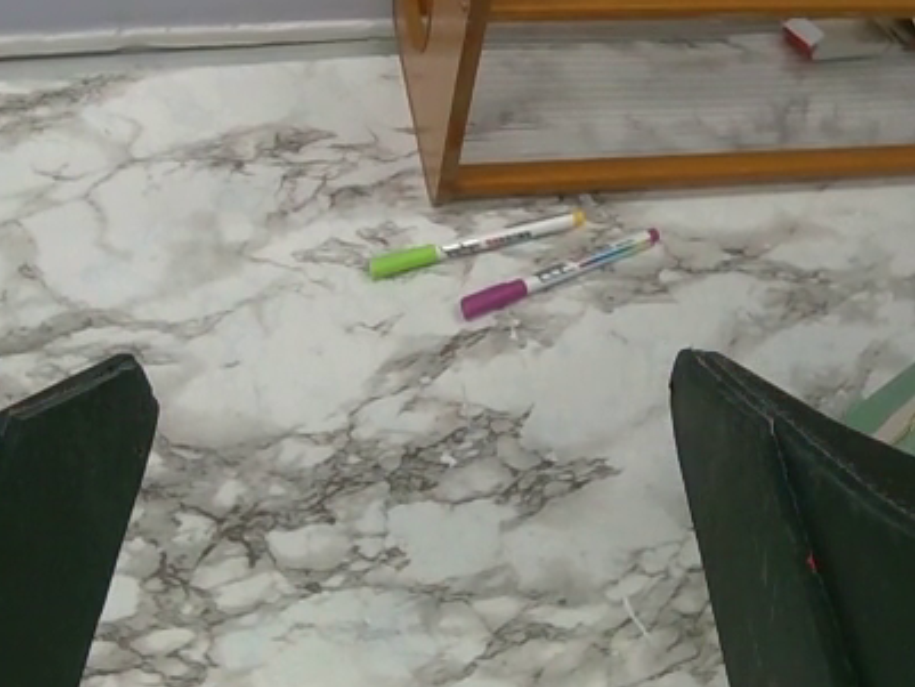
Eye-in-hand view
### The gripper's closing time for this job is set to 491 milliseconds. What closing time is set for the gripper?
491 milliseconds

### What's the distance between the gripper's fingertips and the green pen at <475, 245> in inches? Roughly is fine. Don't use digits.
Sixteen inches

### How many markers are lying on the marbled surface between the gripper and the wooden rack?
Two

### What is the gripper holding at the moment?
Nothing

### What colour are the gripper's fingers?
Black

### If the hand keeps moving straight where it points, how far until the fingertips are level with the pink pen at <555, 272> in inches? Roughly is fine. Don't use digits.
Ten inches

